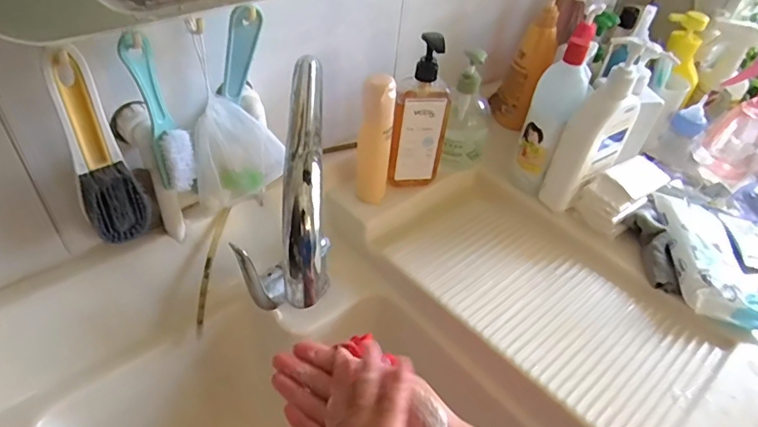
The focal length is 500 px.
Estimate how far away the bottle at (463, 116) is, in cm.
67.9
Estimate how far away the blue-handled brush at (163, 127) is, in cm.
44.9
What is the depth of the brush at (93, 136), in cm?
42.6
